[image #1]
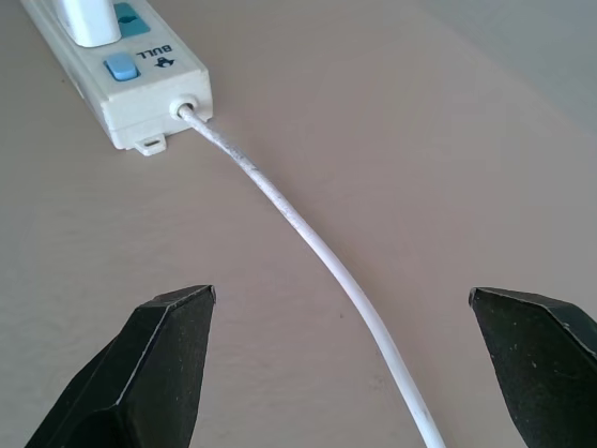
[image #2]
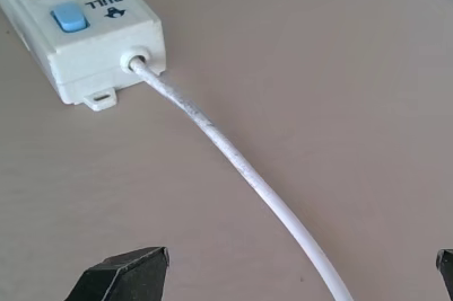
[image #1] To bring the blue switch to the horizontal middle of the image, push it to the right.
